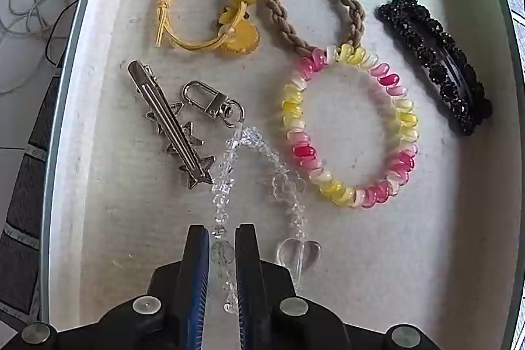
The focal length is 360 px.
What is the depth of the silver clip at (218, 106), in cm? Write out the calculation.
Real size ≈ 3.2 cm
Edge pixels: (183, 87), (242, 119)
Apparent size = √((242 - 183)² + (119 - 87)²) = 67 px
Distance = focal length × real size / apparent size = 360 × 3.2 / 67 = 17.2 cm
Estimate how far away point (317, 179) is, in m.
0.154
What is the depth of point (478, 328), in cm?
13.8
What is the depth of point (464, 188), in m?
0.157
